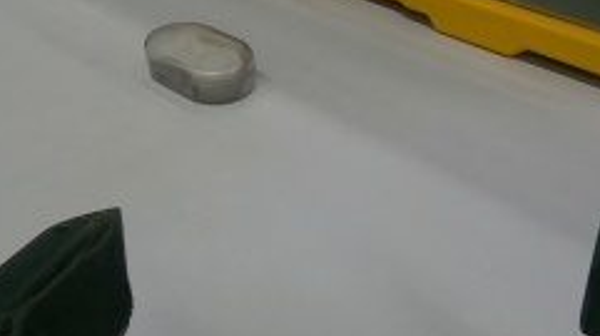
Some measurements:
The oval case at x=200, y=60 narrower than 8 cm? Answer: Yes
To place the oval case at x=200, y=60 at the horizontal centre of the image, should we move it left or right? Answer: Right
